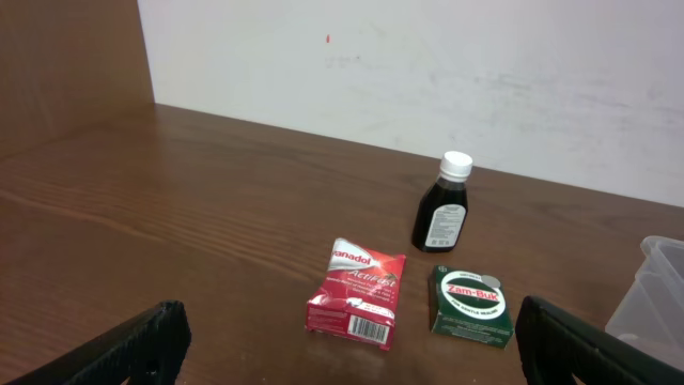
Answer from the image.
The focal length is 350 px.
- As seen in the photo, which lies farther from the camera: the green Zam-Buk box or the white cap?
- The white cap is the more distant one.
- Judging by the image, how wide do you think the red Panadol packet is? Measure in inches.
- Something like 2.4 inches.
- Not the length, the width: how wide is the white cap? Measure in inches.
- I'd say 1.1 inches.
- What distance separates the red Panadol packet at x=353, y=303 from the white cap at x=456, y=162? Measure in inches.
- It's about 6.6 inches.
